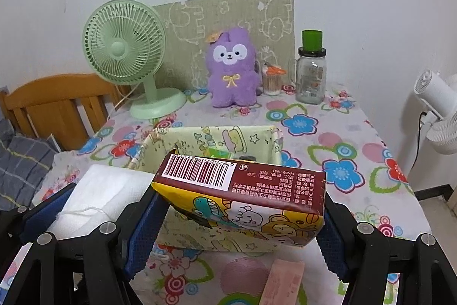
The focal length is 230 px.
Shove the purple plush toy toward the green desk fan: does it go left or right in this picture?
left
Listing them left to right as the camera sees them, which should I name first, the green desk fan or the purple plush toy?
the green desk fan
